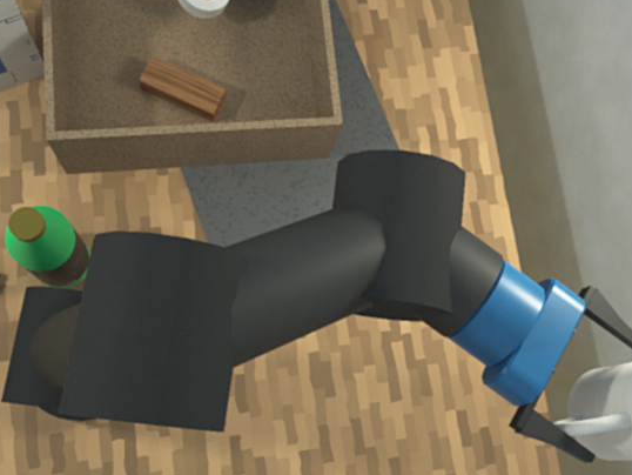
Let me know the depth of the bottle at (47, 246). Measure in centimeters. 77.5
Which one is farther, camera-wise: the point at (28, 4) or the point at (59, 216)? point at (28, 4)
Camera-to-block at (182, 88) range? Measure in centimeters. 95.0
In this picture, how far from the camera is the point at (60, 281)? Measure in centimeters. 87.6
